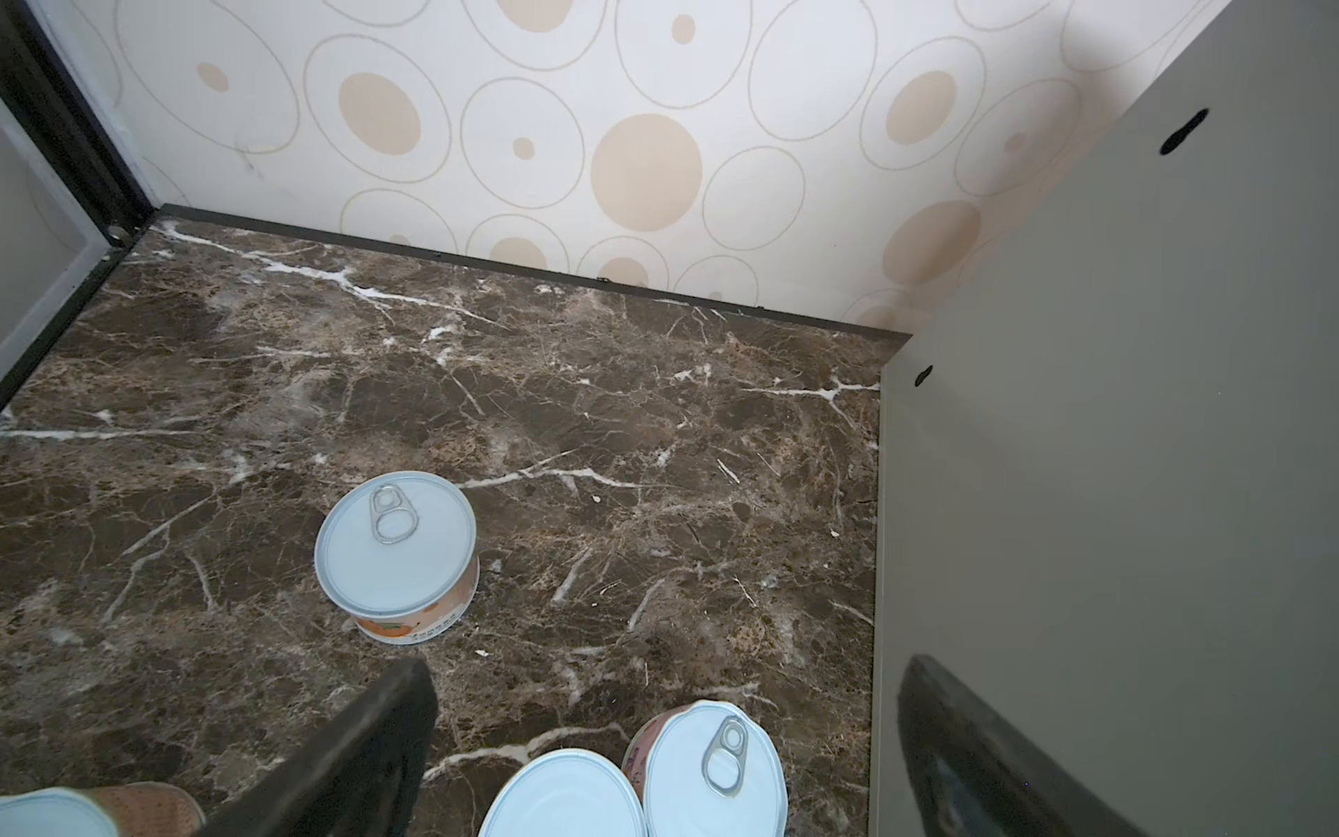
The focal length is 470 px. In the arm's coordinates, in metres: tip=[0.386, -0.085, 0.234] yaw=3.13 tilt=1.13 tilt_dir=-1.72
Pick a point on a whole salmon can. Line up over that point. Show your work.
Whole salmon can: at (397, 565)
Spot straight below the gripper: (562, 752)
Gap right in the picture ~ -0.094 m
Gap up in the picture ~ 0.075 m
Picture right, in the arm's axes = (cos(yaw), sin(yaw)) = (cos(3.13), sin(3.13)) = (-1.000, 0.012)
Picture up, in the arm's axes = (-sin(yaw), cos(yaw)) = (-0.012, -1.000)
Move = gap right * picture right + gap up * picture up = -0.094 * (-1.000, 0.012) + 0.075 * (-0.012, -1.000) = (0.093, -0.076) m
Target = tip + move = (0.386, -0.085) + (0.093, -0.076) = (0.479, -0.161) m
Length of the move = sqrt(0.093**2 + (-0.076)**2) = 0.120 m
Lined up to begin with (within 0.02 m)? 0.120 >= 0.02, so no
